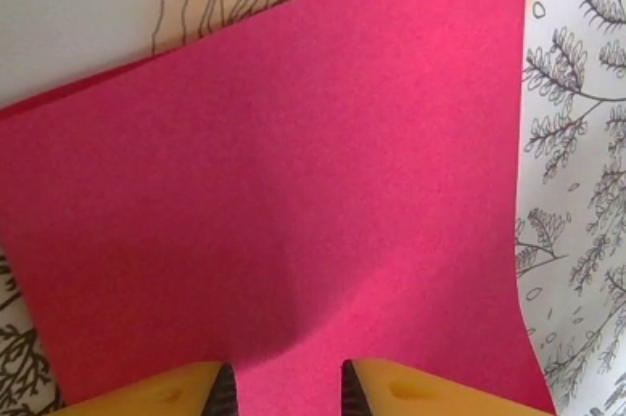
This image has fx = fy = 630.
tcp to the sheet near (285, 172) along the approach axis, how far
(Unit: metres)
0.010
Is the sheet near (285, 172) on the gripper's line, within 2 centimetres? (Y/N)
N
